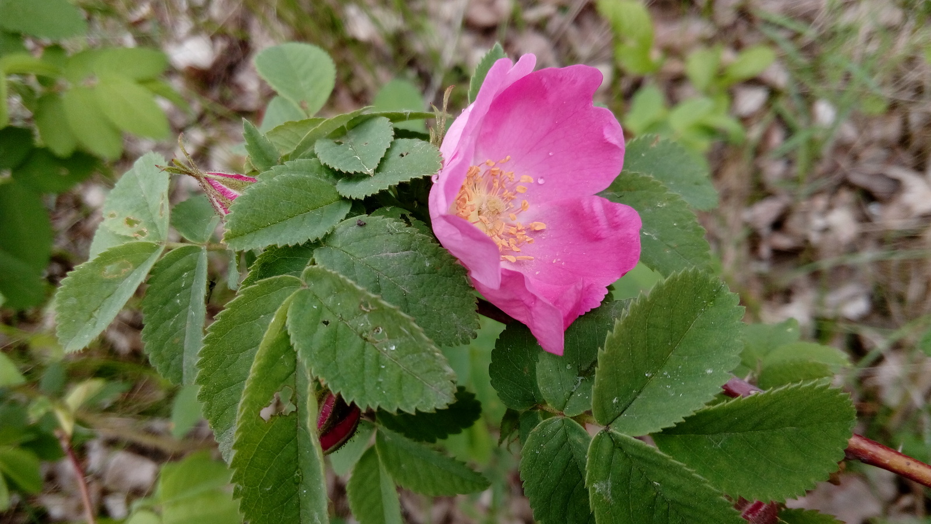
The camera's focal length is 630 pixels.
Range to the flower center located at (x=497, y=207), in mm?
About 107 mm.
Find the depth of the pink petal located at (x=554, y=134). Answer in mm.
About 98 mm.
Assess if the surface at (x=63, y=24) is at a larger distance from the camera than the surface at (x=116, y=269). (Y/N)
Y.
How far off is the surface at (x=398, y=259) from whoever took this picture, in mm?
About 80 mm.
